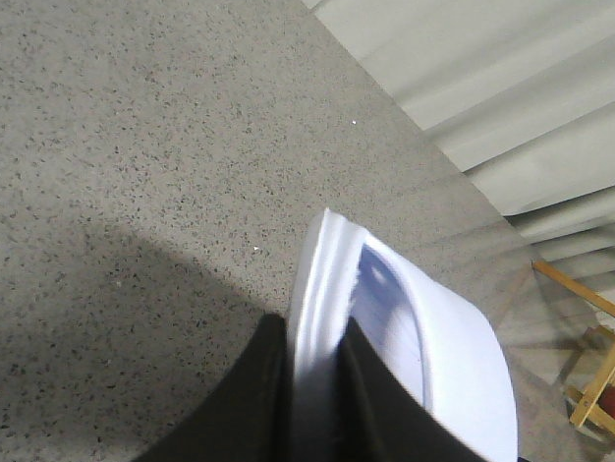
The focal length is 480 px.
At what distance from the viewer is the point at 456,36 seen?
0.586 meters

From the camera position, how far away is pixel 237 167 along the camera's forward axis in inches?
14.25

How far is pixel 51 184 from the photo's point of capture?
248 mm

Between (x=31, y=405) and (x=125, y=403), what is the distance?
0.044m

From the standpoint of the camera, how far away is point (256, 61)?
423 mm

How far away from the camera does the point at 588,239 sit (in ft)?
3.285

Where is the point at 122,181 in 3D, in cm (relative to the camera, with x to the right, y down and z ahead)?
(-10.7, -2.9, 28.1)

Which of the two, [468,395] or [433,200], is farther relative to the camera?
[433,200]

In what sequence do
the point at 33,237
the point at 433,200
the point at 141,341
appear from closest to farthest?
the point at 33,237 < the point at 141,341 < the point at 433,200

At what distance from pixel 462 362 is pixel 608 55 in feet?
2.051

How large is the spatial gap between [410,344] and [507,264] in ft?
2.431

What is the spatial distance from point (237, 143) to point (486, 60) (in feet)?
1.262

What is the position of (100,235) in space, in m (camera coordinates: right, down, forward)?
(-0.111, 0.002, 0.261)

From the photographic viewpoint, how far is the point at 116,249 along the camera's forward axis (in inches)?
10.46

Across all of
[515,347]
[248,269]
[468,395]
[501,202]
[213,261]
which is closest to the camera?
[468,395]

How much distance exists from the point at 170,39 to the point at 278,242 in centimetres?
16.7

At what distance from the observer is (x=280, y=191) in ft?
1.295

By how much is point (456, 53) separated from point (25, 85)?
50.6cm

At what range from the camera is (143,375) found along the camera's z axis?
10.15 inches

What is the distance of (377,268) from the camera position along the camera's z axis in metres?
0.138

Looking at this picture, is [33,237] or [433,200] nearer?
[33,237]

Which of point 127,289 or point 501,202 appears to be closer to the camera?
point 127,289

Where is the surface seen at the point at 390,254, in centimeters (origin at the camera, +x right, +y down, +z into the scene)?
(2.3, 0.6, 13.4)
